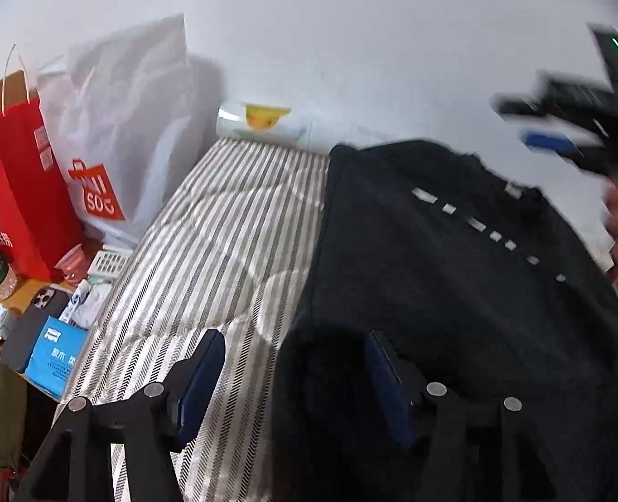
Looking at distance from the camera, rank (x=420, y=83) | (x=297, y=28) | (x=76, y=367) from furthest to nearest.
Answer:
(x=420, y=83)
(x=297, y=28)
(x=76, y=367)

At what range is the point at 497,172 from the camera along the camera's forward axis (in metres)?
0.362

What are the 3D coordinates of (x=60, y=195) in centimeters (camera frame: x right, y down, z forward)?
(-36.4, -8.8, 28.5)

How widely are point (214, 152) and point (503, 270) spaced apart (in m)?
0.340

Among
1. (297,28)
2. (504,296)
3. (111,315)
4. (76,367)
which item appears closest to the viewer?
(76,367)

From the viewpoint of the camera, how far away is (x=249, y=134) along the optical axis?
1.012ft

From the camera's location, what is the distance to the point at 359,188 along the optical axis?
0.250 meters

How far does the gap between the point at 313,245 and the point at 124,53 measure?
0.289m

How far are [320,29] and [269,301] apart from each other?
12.67 inches

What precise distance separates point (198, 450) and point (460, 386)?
159 mm

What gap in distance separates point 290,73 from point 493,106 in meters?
0.288

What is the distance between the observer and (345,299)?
0.512 feet

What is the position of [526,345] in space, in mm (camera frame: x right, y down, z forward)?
(193, 80, 179)

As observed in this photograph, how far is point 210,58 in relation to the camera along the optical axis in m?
0.291

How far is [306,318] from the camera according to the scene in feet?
0.462

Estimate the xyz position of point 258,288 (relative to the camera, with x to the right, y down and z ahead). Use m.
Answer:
(-0.033, 0.025, 0.183)

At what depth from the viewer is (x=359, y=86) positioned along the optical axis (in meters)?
0.314

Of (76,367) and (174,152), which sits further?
(174,152)

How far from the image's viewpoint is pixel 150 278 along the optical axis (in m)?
0.168

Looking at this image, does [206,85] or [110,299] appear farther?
[206,85]

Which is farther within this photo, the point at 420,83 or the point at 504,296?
the point at 420,83

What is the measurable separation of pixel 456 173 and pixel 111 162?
414 millimetres

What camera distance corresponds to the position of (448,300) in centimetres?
19.3
